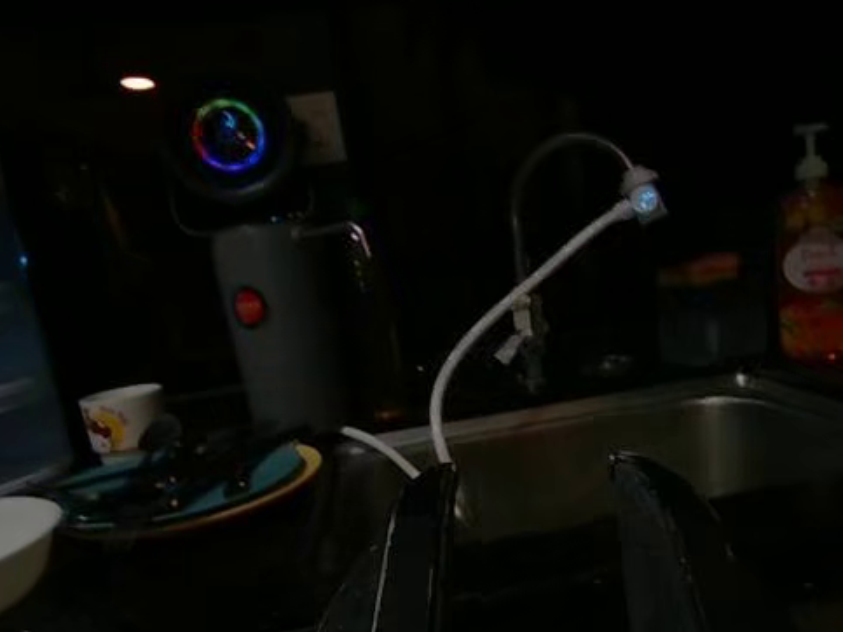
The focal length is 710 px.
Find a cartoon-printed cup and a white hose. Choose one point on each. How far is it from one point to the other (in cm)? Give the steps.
Cartoon-printed cup: at (119, 414), depth ≈ 77.5 cm
White hose: at (623, 212), depth ≈ 79.4 cm
Difference in the image plane ≈ 60.3 cm
Depth difference = 79.4 - 77.5 = 1.9 cm
Total distance = √(difference in the image plane² + depth difference²) = √(60.3² + 1.9²) = 60.3 cm
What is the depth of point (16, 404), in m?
0.738
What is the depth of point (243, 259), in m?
0.775
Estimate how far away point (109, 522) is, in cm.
52.3
